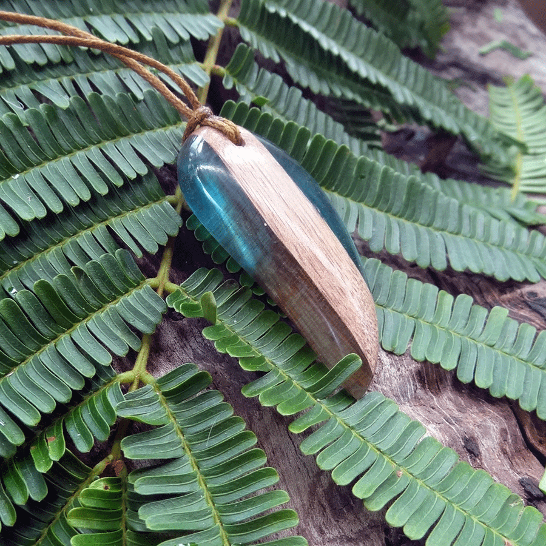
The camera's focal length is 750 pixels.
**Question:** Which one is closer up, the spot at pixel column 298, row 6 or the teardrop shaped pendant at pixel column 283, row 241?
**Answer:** the teardrop shaped pendant at pixel column 283, row 241

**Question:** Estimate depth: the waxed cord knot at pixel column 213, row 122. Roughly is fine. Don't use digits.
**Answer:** eleven centimetres

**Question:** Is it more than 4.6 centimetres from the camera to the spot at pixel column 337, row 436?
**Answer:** yes

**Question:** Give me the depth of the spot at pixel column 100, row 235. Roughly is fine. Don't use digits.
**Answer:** ten centimetres

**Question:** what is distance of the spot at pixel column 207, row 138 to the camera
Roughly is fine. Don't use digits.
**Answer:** eleven centimetres

